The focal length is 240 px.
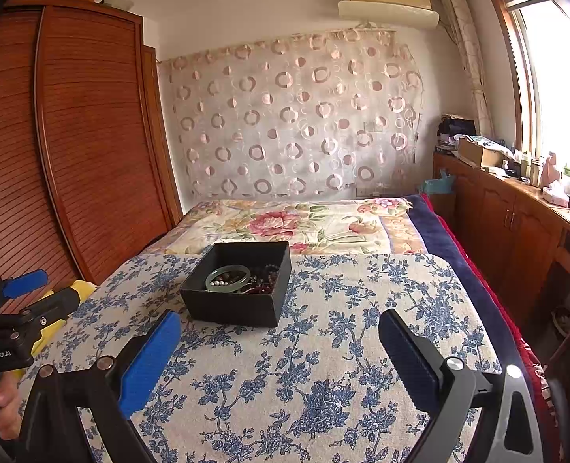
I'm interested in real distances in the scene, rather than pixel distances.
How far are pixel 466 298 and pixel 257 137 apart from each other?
2.071 meters

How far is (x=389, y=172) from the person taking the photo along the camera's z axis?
198.9 centimetres

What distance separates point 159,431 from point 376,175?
2210mm

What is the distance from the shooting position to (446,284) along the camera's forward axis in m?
0.314

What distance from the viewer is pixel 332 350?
0.824 feet

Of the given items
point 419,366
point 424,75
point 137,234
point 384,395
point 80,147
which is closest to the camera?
point 419,366

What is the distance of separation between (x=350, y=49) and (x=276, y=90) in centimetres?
75.7

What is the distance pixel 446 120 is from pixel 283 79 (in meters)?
1.445

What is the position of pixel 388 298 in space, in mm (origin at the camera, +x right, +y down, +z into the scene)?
(148, 94, 315)

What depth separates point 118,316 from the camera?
12.78 inches

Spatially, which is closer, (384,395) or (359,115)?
(384,395)

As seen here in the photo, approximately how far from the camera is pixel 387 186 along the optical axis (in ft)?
6.727

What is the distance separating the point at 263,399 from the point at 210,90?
2.335 m

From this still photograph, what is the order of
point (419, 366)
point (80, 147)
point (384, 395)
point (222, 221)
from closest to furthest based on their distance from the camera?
point (419, 366) → point (384, 395) → point (80, 147) → point (222, 221)

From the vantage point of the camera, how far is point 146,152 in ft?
3.897

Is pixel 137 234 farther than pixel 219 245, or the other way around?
pixel 137 234

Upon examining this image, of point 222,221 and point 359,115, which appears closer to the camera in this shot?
point 222,221

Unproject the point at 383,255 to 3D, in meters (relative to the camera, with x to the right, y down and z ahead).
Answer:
(0.176, 0.041, 0.410)

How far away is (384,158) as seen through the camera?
1.948 metres

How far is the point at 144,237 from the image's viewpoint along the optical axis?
3.883 ft

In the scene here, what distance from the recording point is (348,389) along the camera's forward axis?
20.2 cm

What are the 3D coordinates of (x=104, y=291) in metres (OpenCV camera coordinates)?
(-0.375, 0.120, 0.392)

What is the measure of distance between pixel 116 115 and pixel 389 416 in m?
1.439
